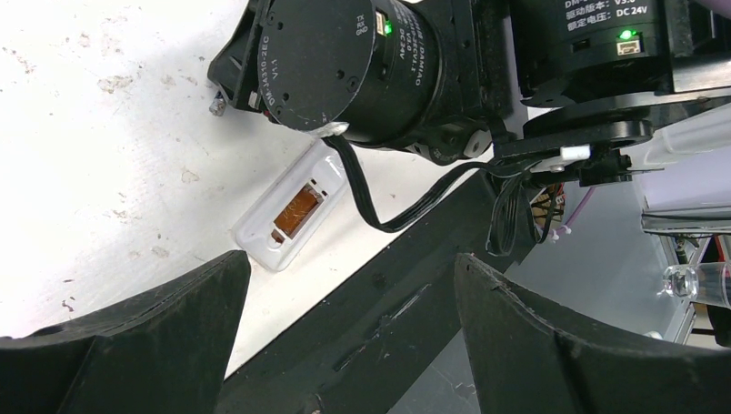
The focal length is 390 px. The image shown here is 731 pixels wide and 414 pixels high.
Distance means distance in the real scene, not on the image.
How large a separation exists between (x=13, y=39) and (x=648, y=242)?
36.35 inches

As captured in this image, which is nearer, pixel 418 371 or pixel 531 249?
pixel 418 371

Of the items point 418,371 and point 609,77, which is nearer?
point 609,77

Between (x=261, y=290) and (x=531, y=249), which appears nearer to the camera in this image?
(x=261, y=290)

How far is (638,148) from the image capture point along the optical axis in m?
0.381

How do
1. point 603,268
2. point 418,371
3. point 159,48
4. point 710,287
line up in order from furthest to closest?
point 710,287, point 603,268, point 418,371, point 159,48

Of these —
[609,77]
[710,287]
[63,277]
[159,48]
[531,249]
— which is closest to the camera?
[609,77]

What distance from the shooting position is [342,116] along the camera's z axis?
0.476 ft

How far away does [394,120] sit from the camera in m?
0.160

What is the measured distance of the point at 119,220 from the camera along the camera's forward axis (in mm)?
270

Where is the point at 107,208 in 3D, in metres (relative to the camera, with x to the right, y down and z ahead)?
(-0.177, 0.001, 0.267)

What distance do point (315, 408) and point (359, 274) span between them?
0.123 meters

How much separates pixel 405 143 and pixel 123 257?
21.7 centimetres

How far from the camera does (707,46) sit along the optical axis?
133 mm

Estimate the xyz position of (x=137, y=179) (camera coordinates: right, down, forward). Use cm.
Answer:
(-16.3, -1.9, 27.9)

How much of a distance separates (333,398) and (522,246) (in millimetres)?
314

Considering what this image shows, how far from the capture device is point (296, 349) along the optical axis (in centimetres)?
33.4

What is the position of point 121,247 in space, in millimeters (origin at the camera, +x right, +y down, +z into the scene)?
(-169, 28, 270)

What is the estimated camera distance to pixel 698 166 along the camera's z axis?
2.220ft

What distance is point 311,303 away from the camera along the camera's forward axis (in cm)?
34.6

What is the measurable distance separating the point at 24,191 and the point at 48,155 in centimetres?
2.7

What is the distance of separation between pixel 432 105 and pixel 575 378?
0.391ft

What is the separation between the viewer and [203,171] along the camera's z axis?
0.305m
